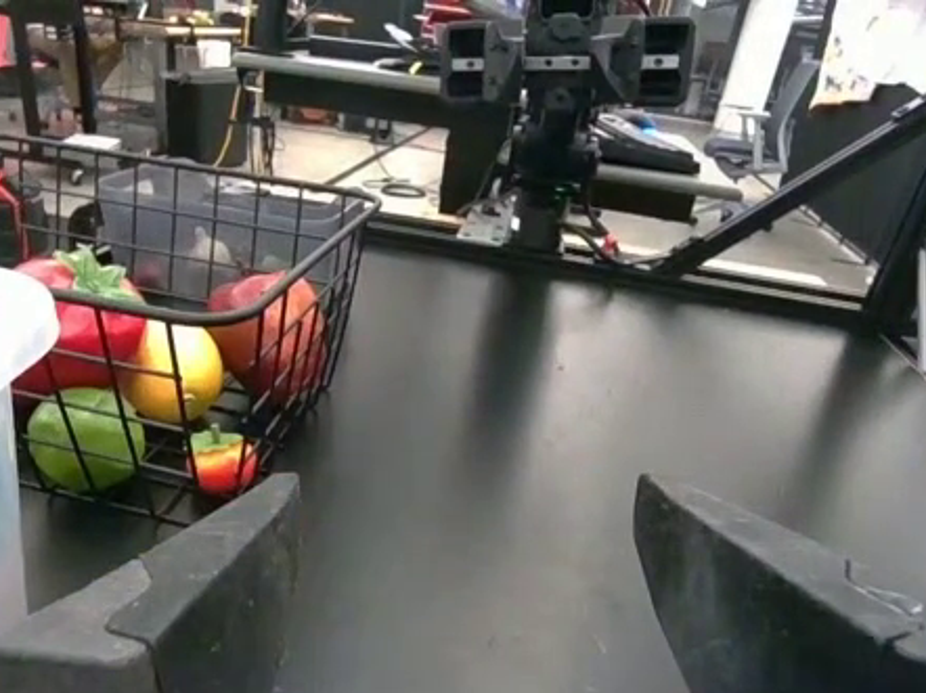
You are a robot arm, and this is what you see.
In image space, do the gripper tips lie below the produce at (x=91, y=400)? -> yes
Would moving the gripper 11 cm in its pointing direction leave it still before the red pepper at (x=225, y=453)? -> yes
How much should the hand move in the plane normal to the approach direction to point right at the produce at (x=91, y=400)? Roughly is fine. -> left 16 cm and down 6 cm
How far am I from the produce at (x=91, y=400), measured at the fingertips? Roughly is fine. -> 26 cm
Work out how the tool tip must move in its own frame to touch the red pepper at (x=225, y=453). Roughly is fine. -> left 10 cm, down 9 cm and forward 21 cm
